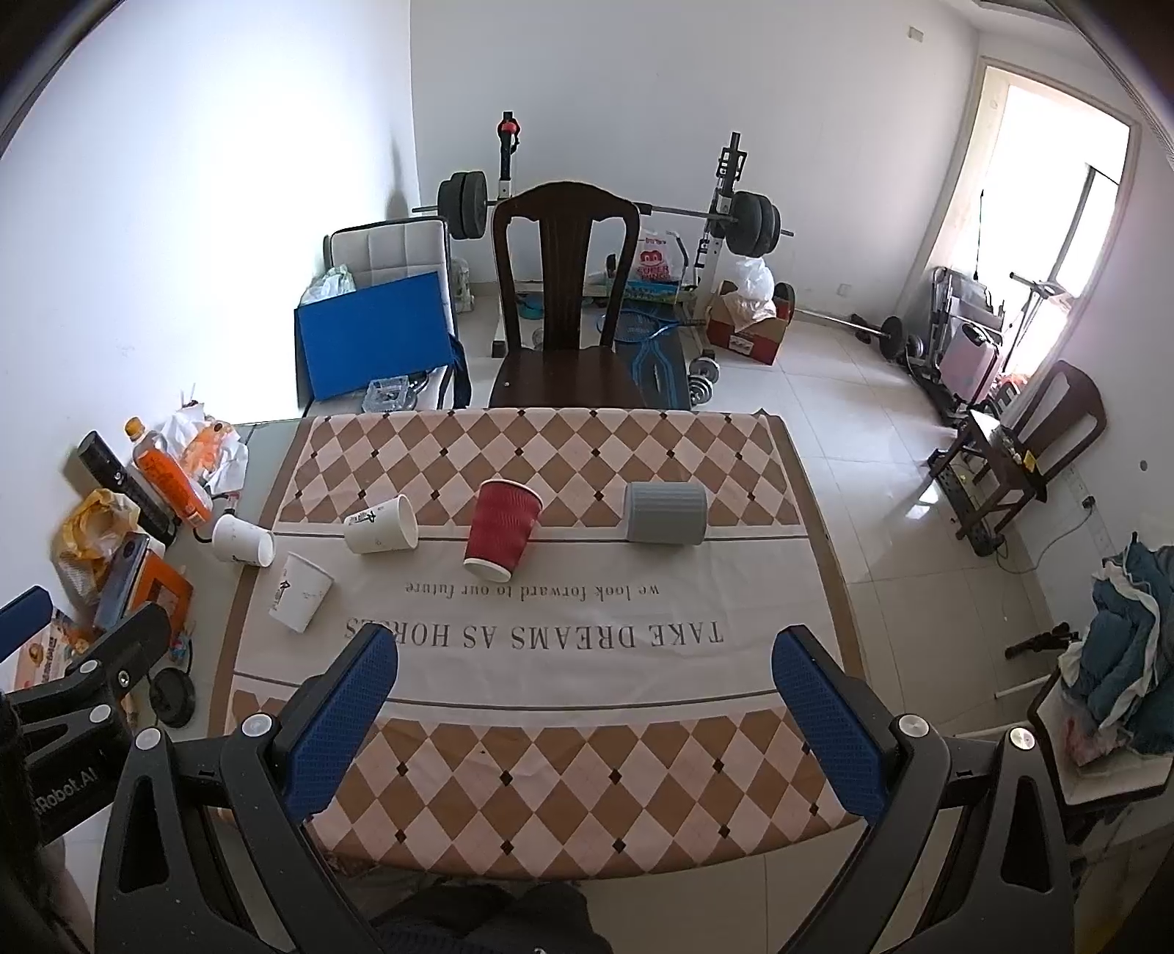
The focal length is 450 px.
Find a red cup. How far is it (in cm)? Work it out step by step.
Position in the image: (507, 508)
Edges: (473, 519), (527, 542)
Size in pixels = √((527 - 473)² + (542 - 519)²) = 59 px
Physical size ≈ 7.5 cm
Distance = focal length · physical size / size in pixels = 450 · 7.5 / 59 = 57.2 cm
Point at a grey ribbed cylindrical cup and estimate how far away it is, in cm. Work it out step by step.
Position in the image: (662, 511)
Edges: (625, 513), (706, 513)
Size in pixels = 706 - 625 = 81 px
Physical size ≈ 10.6 cm
Distance = focal length · physical size / size in pixels = 450 · 10.6 / 81 = 58.9 cm
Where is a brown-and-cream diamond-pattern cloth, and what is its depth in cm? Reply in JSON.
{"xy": [658, 796], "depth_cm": 42.8}
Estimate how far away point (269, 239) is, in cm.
81.9
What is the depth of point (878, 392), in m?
2.133
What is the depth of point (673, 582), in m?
0.595
